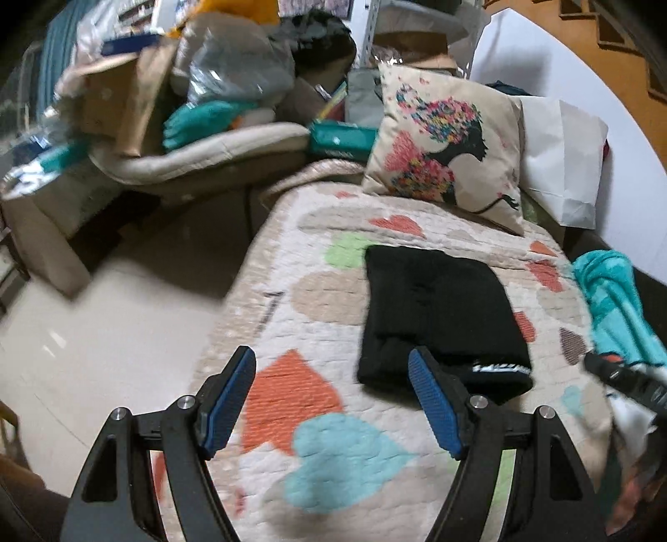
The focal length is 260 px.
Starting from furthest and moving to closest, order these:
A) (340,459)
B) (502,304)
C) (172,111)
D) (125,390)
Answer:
(172,111) > (125,390) > (502,304) > (340,459)

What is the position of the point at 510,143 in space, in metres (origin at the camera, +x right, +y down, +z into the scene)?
(0.410, -0.317, 0.421)

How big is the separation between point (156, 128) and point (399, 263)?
2.337ft

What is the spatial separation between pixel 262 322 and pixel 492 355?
225mm

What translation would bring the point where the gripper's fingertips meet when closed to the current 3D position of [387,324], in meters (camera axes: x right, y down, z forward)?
(0.044, 0.000, 0.069)

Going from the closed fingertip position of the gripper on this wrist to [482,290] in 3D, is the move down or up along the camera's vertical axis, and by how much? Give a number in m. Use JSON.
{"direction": "up", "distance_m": 0.024}

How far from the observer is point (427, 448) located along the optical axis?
0.560 ft

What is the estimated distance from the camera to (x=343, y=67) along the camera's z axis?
0.798m

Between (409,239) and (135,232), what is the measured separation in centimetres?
107.6

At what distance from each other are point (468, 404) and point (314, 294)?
0.229 metres

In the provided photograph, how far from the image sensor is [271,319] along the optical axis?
0.266 meters

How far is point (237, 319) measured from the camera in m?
0.280

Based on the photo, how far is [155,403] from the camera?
45.1cm

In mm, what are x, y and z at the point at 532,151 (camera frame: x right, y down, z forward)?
(519, -336, 448)

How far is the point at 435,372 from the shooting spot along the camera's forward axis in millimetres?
91

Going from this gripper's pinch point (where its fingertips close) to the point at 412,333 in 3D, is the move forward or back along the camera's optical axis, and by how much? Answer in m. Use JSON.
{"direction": "forward", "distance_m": 0.064}

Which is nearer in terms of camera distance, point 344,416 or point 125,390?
point 344,416

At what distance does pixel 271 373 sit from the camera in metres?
0.217

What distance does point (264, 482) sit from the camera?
0.143 meters

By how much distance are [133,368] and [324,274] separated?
60.1 cm

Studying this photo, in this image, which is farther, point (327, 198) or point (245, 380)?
point (327, 198)

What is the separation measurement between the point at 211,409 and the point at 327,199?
440 mm

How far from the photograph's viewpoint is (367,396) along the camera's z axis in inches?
8.08

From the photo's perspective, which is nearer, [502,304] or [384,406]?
[384,406]

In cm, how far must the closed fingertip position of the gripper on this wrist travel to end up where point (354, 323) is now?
13.4

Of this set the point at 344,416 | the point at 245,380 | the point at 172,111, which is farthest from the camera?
the point at 172,111

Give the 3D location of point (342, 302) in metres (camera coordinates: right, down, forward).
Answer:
(0.011, 0.024, 0.282)
